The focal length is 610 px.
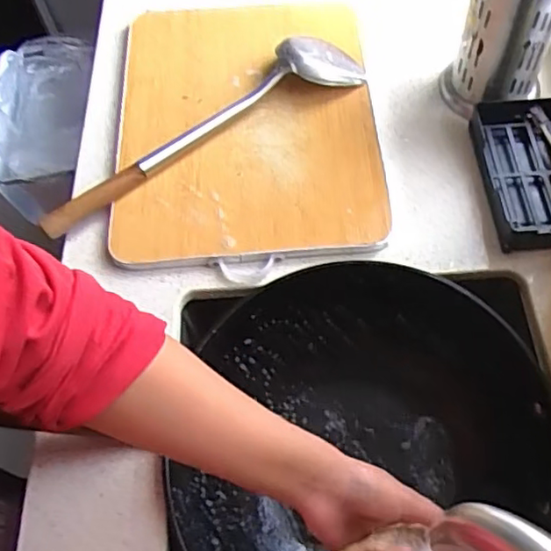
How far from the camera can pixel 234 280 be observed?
2.080 ft

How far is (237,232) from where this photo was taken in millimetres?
645

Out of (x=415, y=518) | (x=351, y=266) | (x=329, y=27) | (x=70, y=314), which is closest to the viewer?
(x=70, y=314)

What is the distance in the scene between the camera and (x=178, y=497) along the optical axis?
53.4 cm

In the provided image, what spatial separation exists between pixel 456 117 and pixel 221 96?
0.942 feet

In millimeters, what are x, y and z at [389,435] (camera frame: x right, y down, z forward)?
(119, 167, 636)

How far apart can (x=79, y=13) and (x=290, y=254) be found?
0.942 m

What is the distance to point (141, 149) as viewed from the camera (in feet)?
2.388

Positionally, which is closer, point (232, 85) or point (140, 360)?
point (140, 360)

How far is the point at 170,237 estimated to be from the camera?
0.651m

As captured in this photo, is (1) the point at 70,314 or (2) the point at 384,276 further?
(2) the point at 384,276

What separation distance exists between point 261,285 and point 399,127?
270mm

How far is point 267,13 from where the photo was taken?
0.799 meters

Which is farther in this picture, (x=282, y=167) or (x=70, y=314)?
(x=282, y=167)

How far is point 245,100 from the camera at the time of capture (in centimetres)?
71.7

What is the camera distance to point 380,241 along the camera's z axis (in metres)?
0.630

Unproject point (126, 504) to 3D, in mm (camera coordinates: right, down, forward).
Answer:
(-125, 194, 530)

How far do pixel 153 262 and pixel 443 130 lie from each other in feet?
1.232

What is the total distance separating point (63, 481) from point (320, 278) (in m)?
0.295

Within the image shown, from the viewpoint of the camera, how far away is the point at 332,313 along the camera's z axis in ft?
2.109

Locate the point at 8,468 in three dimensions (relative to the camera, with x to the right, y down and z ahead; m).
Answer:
(-0.305, 0.221, 0.731)

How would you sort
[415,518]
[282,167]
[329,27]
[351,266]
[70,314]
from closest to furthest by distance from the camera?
1. [70,314]
2. [415,518]
3. [351,266]
4. [282,167]
5. [329,27]

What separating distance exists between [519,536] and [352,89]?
0.611 m
